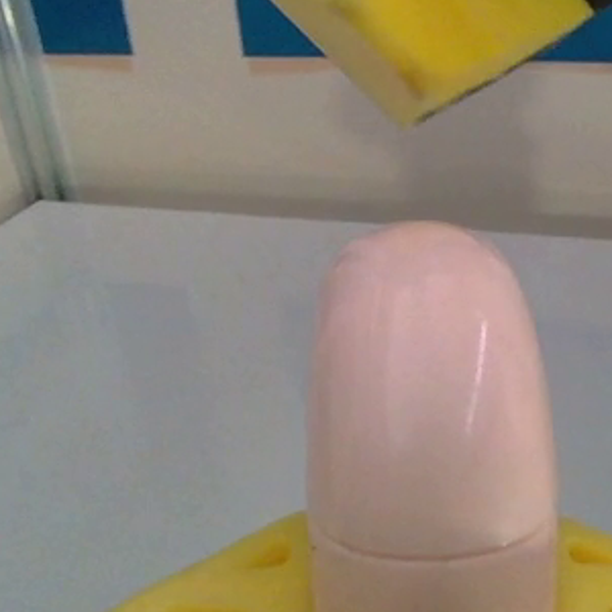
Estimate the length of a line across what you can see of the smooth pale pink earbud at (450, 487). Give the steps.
Physical span ~ 1.9 cm
Opposite edges: (309, 487), (555, 487)
Span in the image = 555 - 309 = 246 px
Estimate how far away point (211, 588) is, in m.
0.071
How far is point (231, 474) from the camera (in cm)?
42.4
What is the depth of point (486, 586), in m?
0.057
